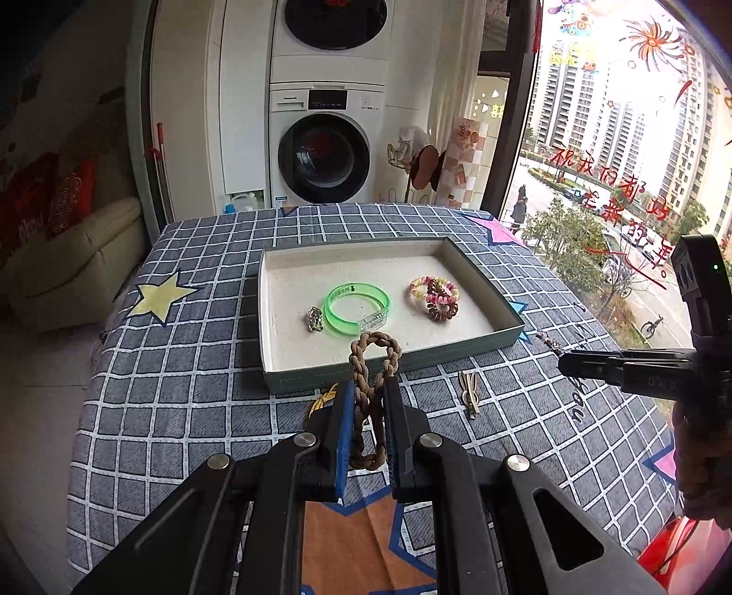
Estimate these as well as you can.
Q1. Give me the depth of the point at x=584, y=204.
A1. Approx. 79.8 cm

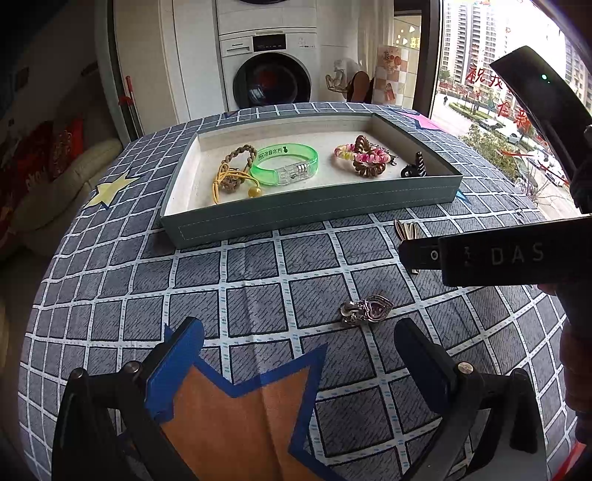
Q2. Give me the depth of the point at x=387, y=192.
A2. Approx. 18.1 cm

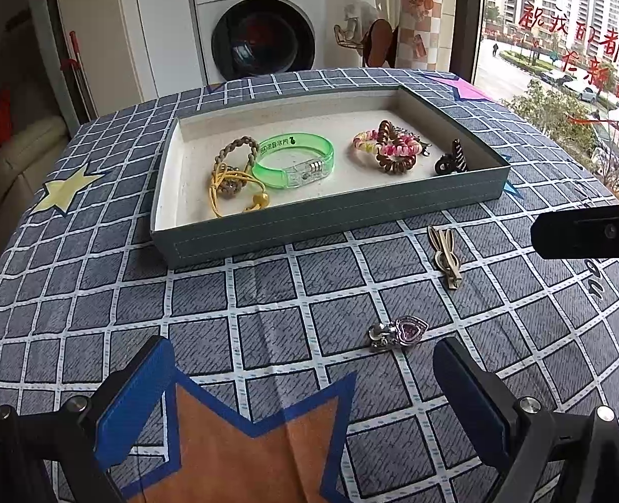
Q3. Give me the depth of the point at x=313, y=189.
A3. Approx. 25.3 cm

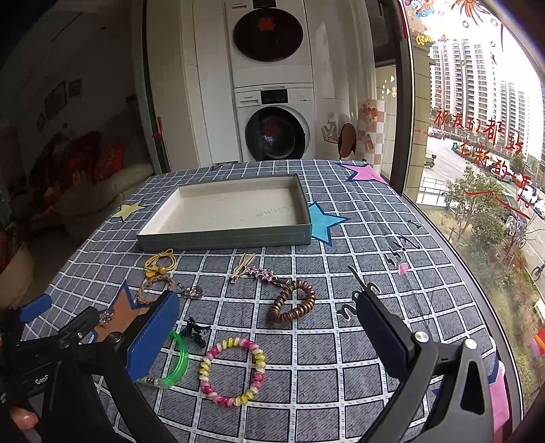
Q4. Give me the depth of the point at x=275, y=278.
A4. Approx. 25.4 cm

